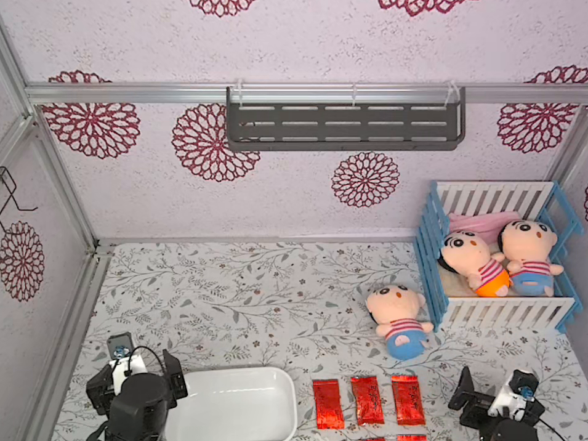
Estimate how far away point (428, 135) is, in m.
0.957
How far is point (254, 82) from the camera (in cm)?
94.7
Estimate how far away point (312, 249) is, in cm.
123.6
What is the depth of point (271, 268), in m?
1.183
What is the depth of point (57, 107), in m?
0.987
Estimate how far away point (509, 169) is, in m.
1.131
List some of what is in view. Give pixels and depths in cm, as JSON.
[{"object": "red tea bag two", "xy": [366, 391], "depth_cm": 93.7}, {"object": "red tea bag one", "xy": [327, 401], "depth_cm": 93.8}, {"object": "plush doll orange pants", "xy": [467, 252], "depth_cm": 102.4}, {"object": "plush doll blue pants crib", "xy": [529, 244], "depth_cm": 101.7}, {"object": "pink blanket", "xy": [491, 226], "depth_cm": 111.9}, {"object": "blue white toy crib", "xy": [491, 255], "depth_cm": 104.6}]
